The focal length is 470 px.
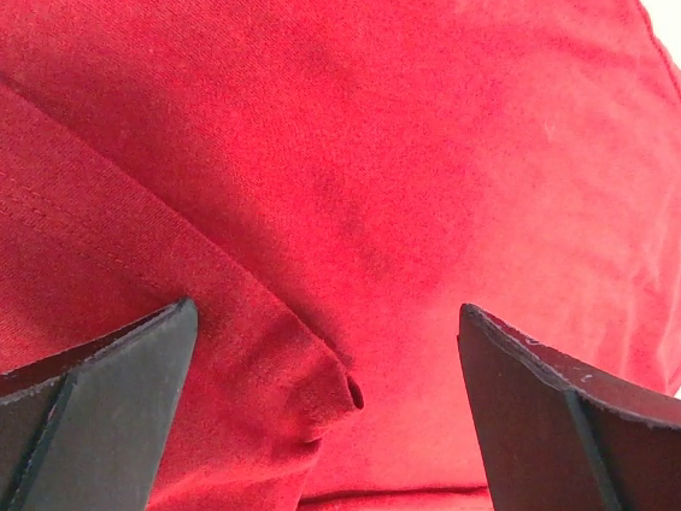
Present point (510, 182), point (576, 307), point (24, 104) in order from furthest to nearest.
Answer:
point (576, 307) > point (510, 182) > point (24, 104)

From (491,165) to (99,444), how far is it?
0.542ft

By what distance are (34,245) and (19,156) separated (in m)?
0.024

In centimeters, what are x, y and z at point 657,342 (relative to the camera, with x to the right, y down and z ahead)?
(23.7, 6.5, 34.9)

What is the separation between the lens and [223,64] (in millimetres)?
128

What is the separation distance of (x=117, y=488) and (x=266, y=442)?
90mm

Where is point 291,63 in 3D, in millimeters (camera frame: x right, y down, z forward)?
(-14, -56, 137)

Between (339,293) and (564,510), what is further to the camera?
(339,293)

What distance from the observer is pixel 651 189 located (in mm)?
260

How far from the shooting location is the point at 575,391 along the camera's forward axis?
80 millimetres

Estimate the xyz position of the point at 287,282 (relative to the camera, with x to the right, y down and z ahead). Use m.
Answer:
(-0.019, 0.010, 0.167)

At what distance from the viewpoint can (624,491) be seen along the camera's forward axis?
6.1 centimetres

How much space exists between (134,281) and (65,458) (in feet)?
0.214

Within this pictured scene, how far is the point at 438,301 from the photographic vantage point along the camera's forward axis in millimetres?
209

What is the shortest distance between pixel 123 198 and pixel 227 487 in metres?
0.123

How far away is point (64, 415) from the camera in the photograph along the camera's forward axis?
0.082 m

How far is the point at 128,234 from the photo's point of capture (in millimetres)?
134

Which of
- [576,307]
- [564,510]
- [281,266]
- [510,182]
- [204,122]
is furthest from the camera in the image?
[576,307]

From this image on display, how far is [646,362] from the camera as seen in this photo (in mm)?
348

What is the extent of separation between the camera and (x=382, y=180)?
0.555 ft

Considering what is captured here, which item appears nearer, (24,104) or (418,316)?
(24,104)

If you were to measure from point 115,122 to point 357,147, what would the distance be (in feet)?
0.244

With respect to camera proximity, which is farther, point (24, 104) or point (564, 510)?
point (24, 104)
